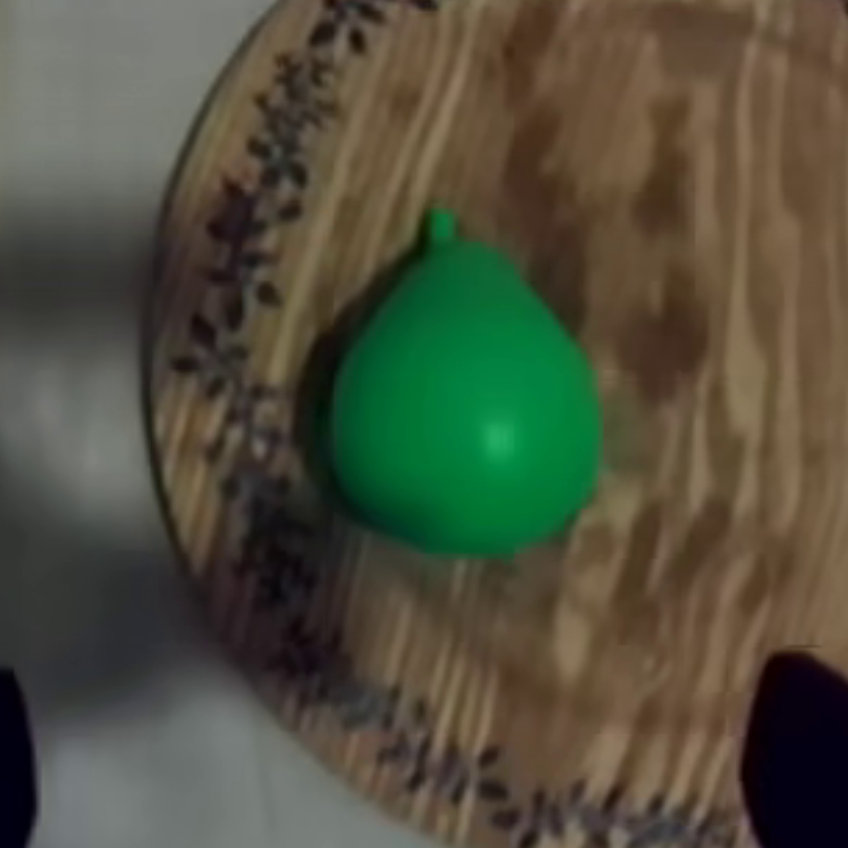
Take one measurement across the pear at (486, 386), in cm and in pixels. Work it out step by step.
Physical size ≈ 7.1 cm
Edges: (379, 535), (545, 305)
Size in the image = √((545 − 379)² + (535 − 305)²) = 284 px
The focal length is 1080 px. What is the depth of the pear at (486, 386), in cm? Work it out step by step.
Distance from the camera = focal length × physical size ÷ size in the image = 1080 × 7.1 ÷ 284 = 27.0 cm
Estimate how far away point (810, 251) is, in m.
0.322
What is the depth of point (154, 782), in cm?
30.4
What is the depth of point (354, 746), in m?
0.300
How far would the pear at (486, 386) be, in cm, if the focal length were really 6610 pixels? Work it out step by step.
Distance from the camera = focal length × physical size ÷ size in the image = 6610 × 7.1 ÷ 284 = 165.2 cm
